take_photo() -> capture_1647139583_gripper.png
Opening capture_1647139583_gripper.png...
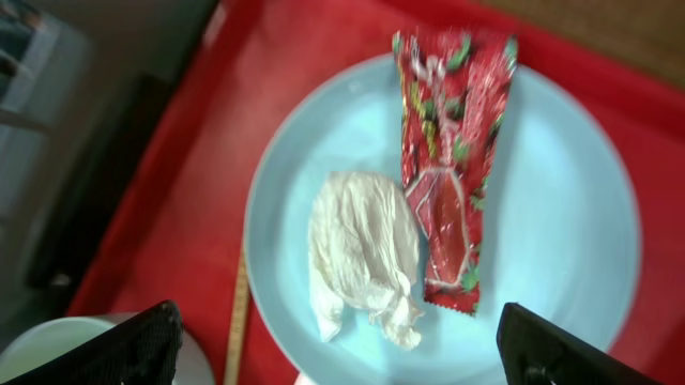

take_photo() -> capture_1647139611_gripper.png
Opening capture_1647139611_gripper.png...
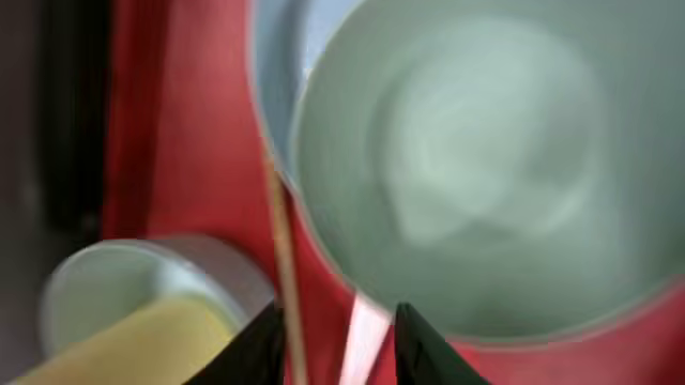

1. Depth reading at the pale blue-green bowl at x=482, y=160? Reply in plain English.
From where the picture was taken, the pale blue-green bowl at x=482, y=160 is about 13.7 cm away.
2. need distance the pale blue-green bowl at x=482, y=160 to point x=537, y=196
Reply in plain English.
The pale blue-green bowl at x=482, y=160 and point x=537, y=196 sit about 2.6 cm from each other.
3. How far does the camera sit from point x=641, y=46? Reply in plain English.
In camera coordinates, point x=641, y=46 has a depth of 11.6 cm.
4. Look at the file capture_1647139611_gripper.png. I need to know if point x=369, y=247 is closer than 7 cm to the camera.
Nope.
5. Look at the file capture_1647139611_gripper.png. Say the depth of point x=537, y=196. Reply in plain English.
Along the camera's viewing axis, point x=537, y=196 is 13.6 cm out.
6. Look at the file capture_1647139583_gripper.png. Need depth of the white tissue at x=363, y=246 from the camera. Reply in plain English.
Relative to the camera, the white tissue at x=363, y=246 sits at a depth of 16.3 cm.
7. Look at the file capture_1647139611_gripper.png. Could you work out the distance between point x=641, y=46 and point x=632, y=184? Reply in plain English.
Between point x=641, y=46 and point x=632, y=184, the distance is 4.7 cm.
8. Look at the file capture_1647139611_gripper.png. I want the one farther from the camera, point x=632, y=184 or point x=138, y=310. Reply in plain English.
Comparing point x=632, y=184 with point x=138, y=310, the object at greater depth is point x=138, y=310.
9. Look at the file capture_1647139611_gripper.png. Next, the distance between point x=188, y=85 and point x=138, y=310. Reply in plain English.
Taking depth into account, point x=188, y=85 and point x=138, y=310 are 12.8 cm apart.
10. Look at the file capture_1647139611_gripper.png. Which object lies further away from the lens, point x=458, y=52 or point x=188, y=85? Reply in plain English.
Of the two, point x=458, y=52 and point x=188, y=85, the farther is point x=188, y=85.
